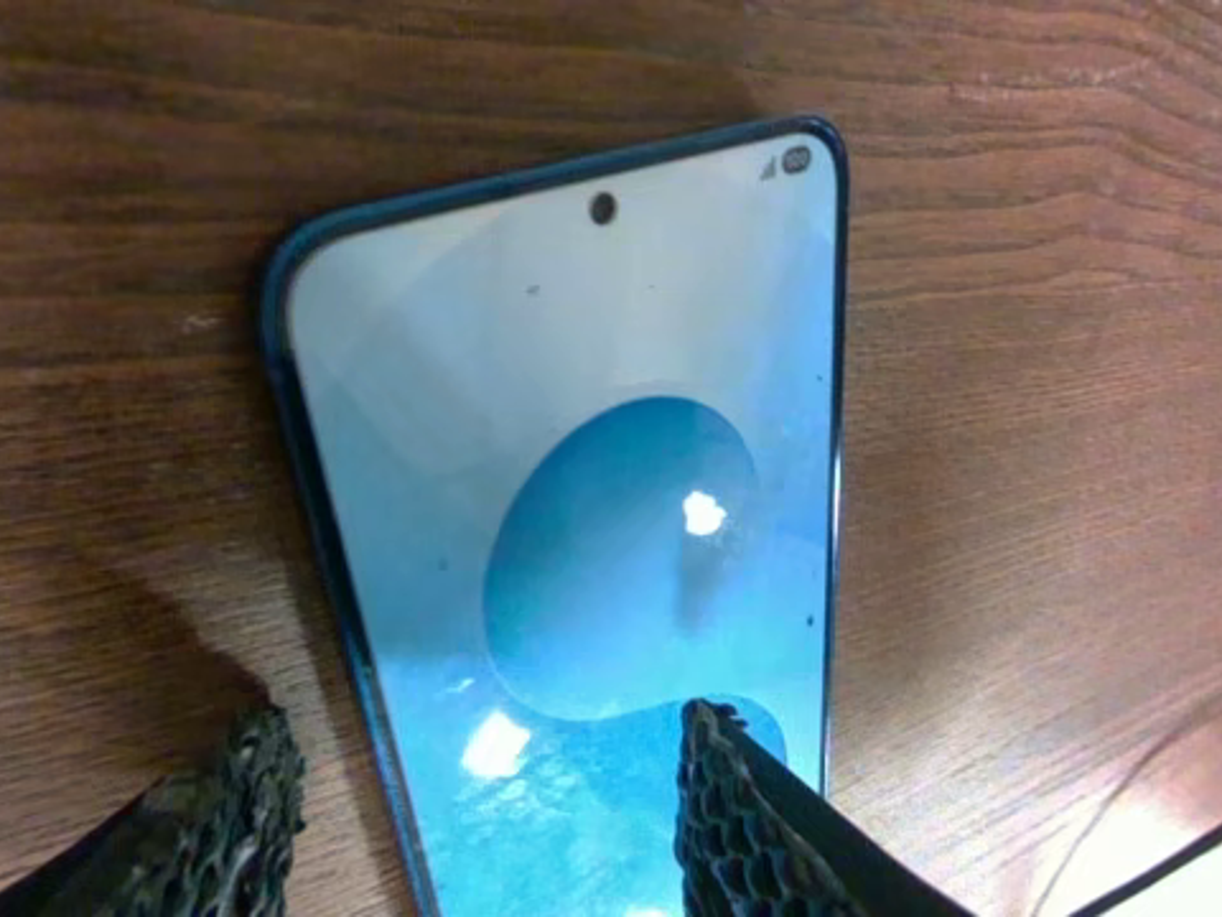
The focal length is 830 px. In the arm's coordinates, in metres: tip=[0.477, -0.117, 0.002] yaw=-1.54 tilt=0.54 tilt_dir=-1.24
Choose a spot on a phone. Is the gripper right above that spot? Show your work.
Phone: at (553, 332)
Where the gripper would land: (463, 719)
Offset right in the image ≈ 0.010 m
Offset up in the image ≈ 0.047 m
Image right, in the arm's axes = (cos(yaw), sin(yaw)) = (cos(-1.54), sin(-1.54)) = (0.031, -1.000)
Image up, in the arm's axes = (-sin(yaw), cos(yaw)) = (1.000, 0.031)
Move = offset right × image right + offset up × image up = 0.010 × (0.031, -1.000) + 0.047 × (1.000, 0.031) = (0.047, -0.009) m
Goal = tip + move = (0.477, -0.117) + (0.047, -0.009) = (0.524, -0.126) m
Distance to move = √(0.047² + (-0.009)²) = 0.048 m
Lined up (within 0.02 m)? 0.048 ≥ 0.02, so no
